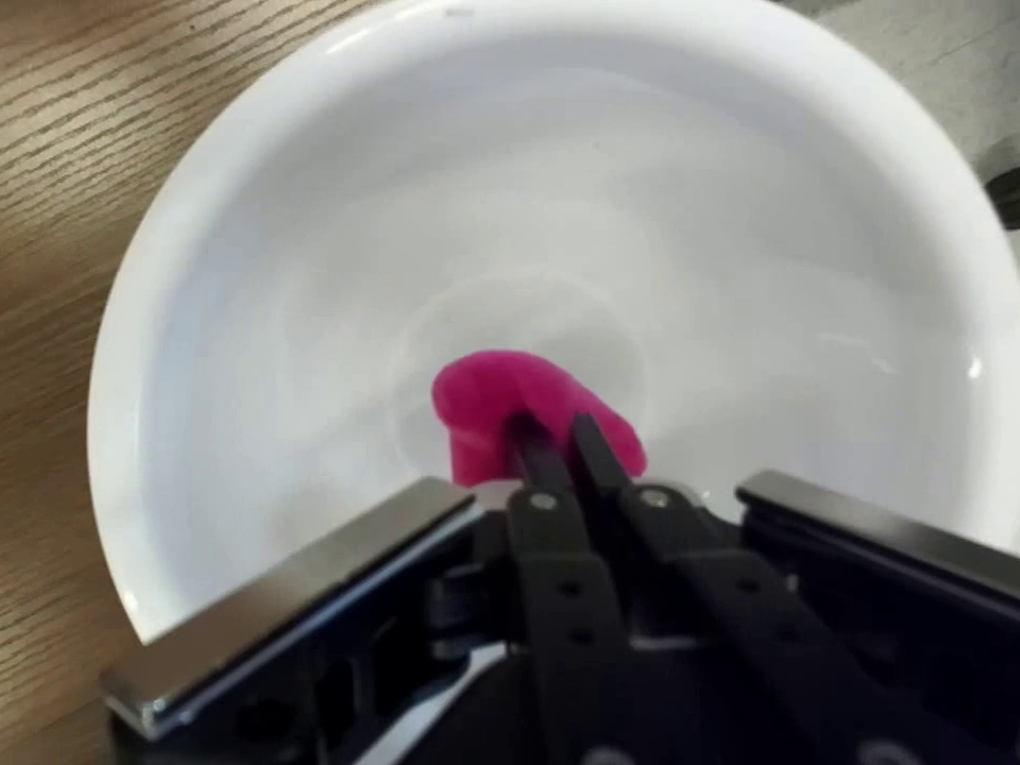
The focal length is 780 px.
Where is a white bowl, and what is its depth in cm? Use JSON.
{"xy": [629, 187], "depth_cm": 20.3}
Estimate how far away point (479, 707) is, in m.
0.09
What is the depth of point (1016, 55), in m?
0.82
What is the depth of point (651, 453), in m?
0.24
